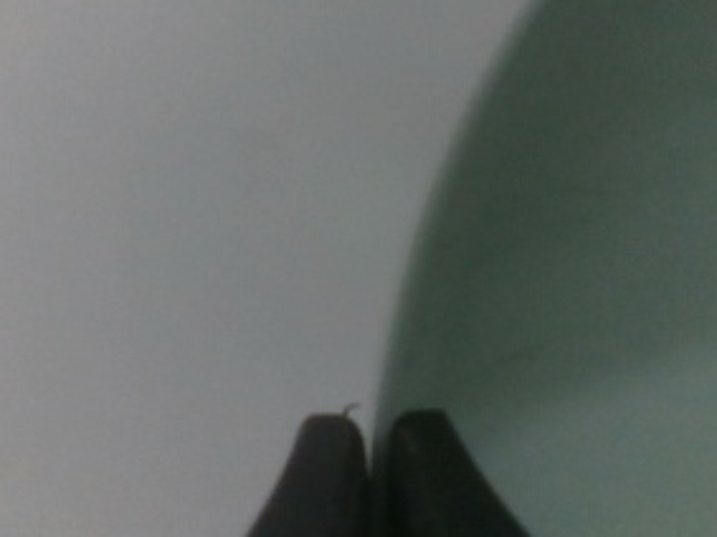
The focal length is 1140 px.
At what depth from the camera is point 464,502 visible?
9.5 cm

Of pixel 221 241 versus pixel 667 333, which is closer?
pixel 667 333

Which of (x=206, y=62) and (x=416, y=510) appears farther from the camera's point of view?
(x=206, y=62)

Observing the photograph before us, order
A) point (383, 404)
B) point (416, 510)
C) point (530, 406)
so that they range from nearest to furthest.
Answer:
1. point (416, 510)
2. point (530, 406)
3. point (383, 404)

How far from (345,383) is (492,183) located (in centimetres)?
15.2

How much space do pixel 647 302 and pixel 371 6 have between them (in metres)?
0.174

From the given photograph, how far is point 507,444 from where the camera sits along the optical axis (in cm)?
15.3

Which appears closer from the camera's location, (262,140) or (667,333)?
(667,333)

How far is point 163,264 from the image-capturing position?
29.4 cm

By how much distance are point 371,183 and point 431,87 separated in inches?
1.25

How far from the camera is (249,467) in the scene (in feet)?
0.956

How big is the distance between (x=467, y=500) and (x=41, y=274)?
0.700 ft

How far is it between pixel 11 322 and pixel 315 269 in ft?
0.254

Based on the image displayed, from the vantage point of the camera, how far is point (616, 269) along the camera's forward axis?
0.155 meters

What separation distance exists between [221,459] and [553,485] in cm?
15.0

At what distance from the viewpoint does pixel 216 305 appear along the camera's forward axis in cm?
29.4

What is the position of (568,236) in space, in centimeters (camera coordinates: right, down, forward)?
(2.8, -0.4, 15.4)

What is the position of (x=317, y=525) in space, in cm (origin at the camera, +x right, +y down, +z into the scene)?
(-0.3, 2.0, 9.2)

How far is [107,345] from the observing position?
0.949 feet

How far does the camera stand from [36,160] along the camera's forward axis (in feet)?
0.958

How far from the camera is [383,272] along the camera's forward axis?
0.989 feet

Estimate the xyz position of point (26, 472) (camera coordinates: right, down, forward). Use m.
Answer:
(-0.081, 0.050, 0.283)

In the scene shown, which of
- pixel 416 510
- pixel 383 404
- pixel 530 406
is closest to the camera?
pixel 416 510
